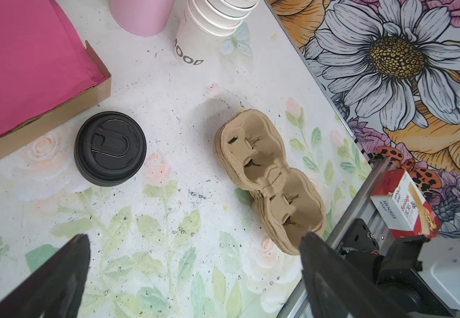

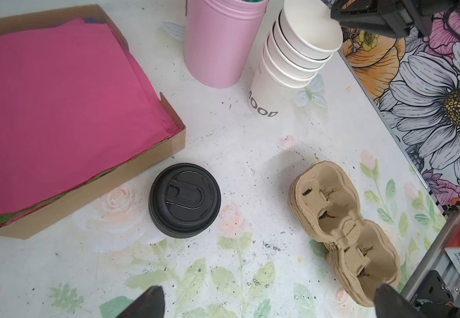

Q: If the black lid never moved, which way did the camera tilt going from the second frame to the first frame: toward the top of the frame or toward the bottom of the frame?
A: toward the bottom of the frame
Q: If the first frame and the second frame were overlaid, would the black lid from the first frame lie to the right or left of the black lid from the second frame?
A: left
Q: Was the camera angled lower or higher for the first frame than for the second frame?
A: lower
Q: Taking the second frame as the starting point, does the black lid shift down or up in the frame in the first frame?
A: up
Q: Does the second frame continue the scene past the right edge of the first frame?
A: no
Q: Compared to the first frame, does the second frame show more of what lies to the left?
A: yes
